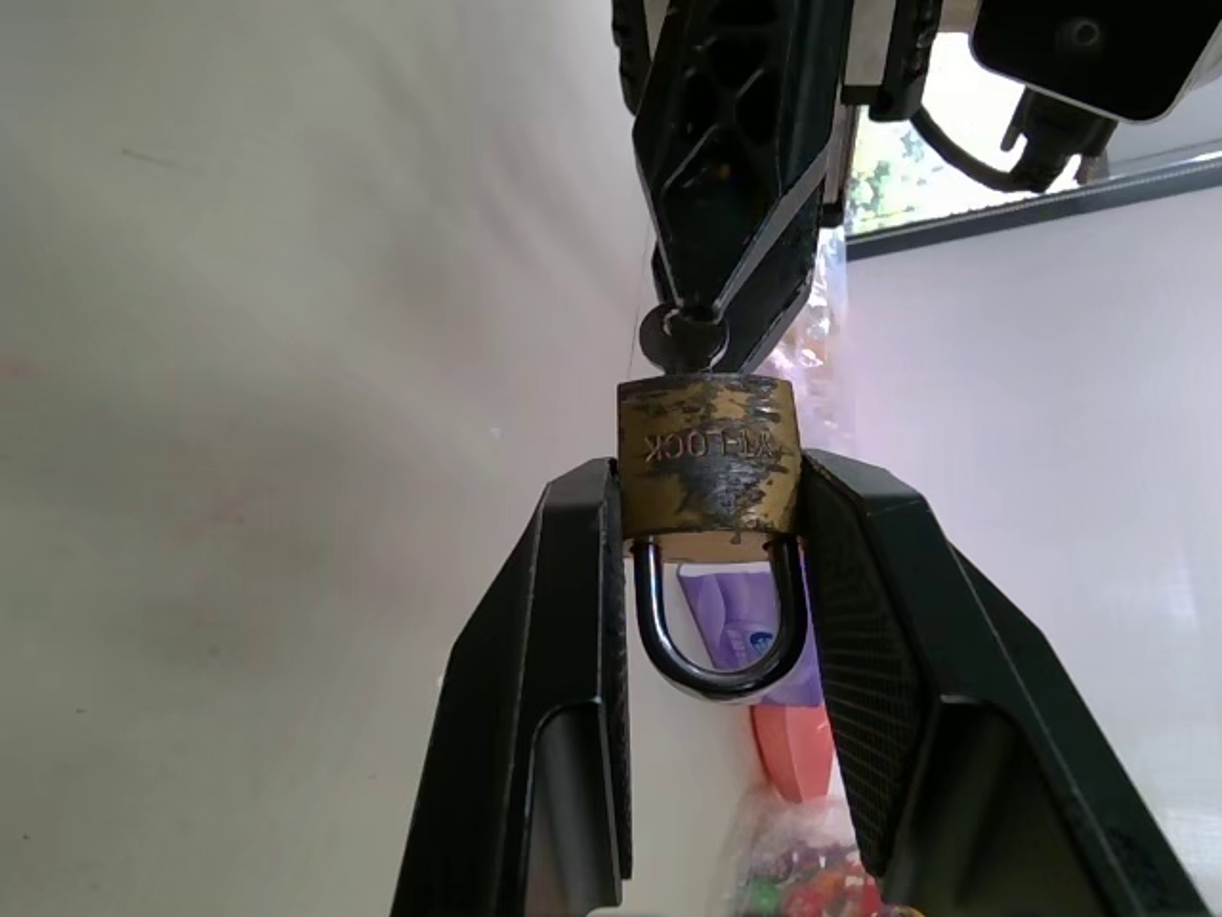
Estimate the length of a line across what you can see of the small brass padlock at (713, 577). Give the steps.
Real size ≈ 4.0 cm
Edge pixels: (707, 376), (718, 698)
Size in the image = sqrt((718 - 707)^2 + (698 - 376)^2) = 322 px
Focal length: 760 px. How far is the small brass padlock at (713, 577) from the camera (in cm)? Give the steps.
Distance = focal length * real size / size in the image = 760 * 4.0 / 322 = 9.4 cm
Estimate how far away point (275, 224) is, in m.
0.174
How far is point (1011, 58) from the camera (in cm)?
14.5
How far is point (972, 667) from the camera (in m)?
0.061
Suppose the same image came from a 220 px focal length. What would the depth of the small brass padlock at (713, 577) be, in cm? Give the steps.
Distance = focal length * real size / size in the image = 220 * 4.0 / 322 = 2.7 cm
